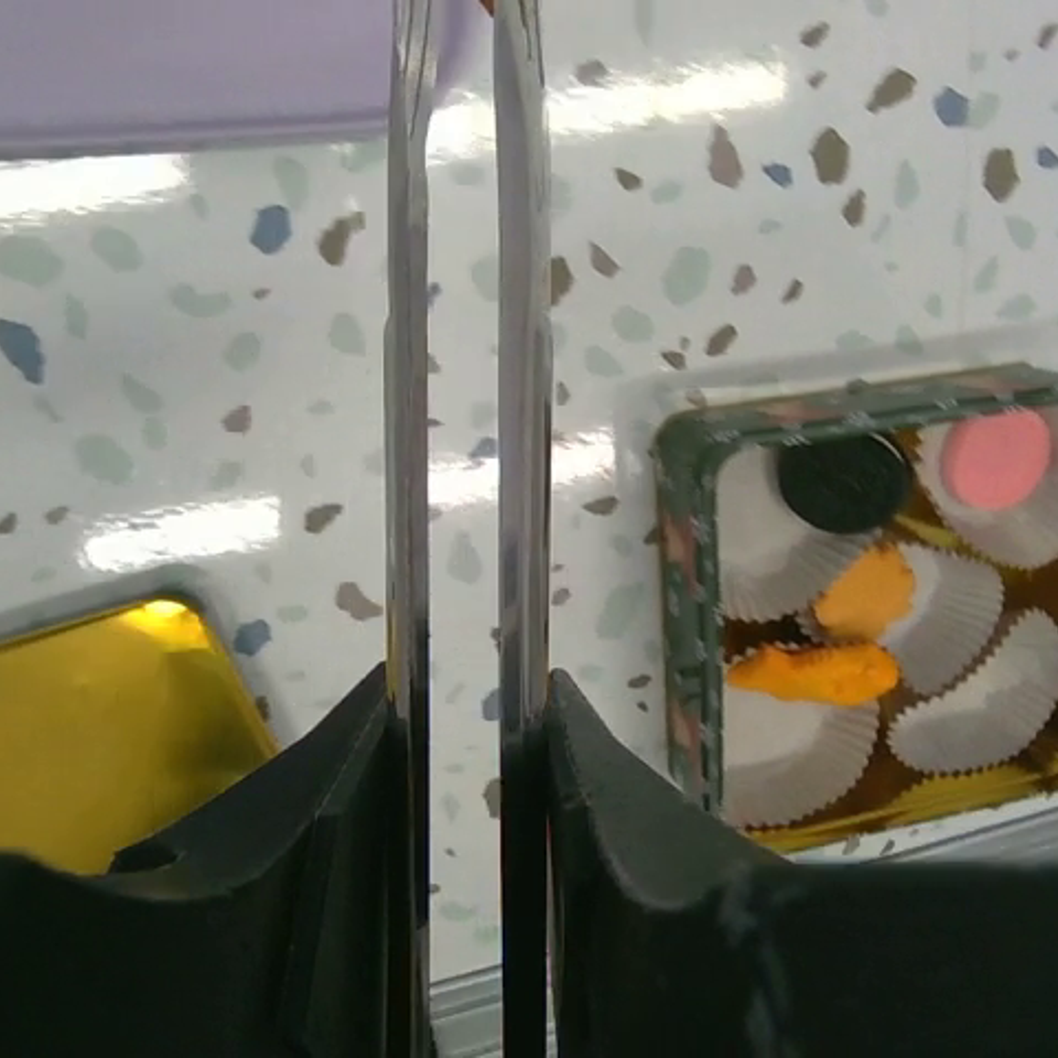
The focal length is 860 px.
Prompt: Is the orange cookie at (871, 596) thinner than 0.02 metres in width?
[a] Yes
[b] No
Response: b

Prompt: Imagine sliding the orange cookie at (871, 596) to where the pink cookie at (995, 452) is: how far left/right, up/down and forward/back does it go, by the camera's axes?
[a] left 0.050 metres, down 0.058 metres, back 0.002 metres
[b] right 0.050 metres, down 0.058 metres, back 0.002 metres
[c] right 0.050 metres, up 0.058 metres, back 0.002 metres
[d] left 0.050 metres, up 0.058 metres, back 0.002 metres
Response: c

